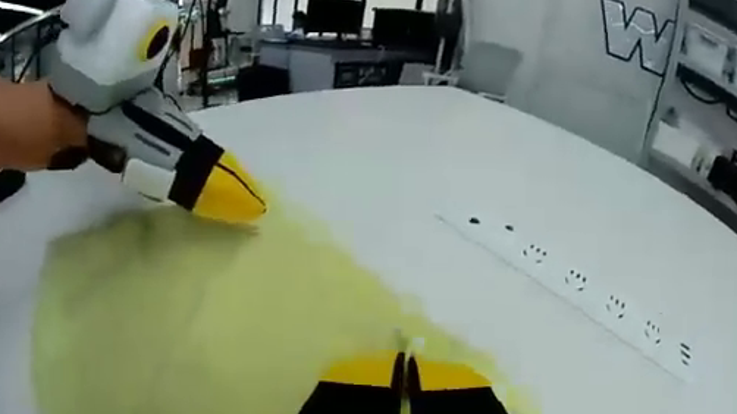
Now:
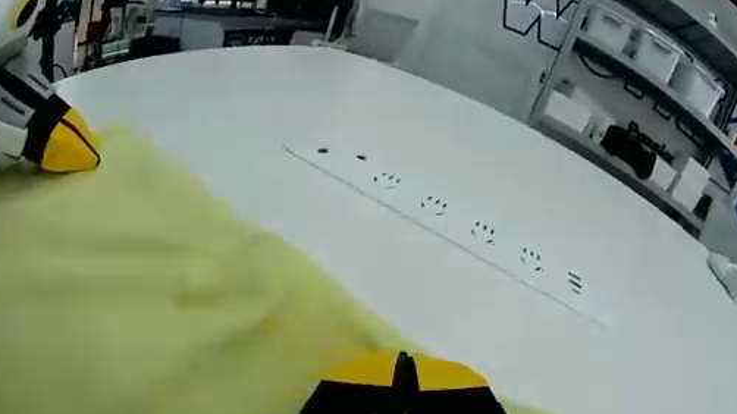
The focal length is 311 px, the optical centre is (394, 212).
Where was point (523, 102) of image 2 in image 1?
[634, 137]
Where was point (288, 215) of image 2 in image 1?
[448, 297]
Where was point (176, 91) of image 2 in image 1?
[308, 143]
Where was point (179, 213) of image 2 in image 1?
[343, 294]
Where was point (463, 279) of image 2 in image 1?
[596, 359]
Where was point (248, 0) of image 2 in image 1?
[353, 32]
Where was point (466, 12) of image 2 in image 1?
[569, 40]
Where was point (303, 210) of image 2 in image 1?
[461, 292]
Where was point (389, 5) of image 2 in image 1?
[493, 36]
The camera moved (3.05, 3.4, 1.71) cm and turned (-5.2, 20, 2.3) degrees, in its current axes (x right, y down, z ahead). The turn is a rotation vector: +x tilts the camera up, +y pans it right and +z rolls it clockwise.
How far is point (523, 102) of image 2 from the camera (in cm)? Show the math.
Same point in image 1: (634, 137)
Lens distortion: too large to triangulate
Depth by eye ~ 208.8 cm
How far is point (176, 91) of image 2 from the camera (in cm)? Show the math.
Same point in image 1: (308, 143)
Lens distortion: too large to triangulate
Depth by eye ~ 27.9 cm
